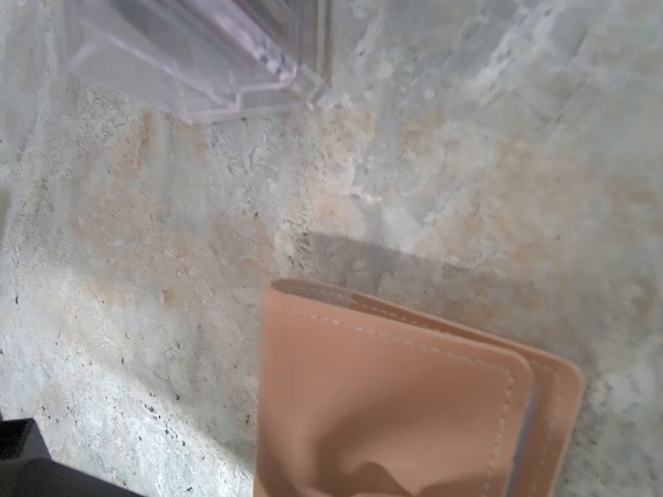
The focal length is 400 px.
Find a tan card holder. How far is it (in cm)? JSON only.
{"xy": [413, 410], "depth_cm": 8.9}
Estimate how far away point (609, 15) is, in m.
0.074
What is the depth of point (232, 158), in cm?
13.6
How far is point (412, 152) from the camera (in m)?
0.100
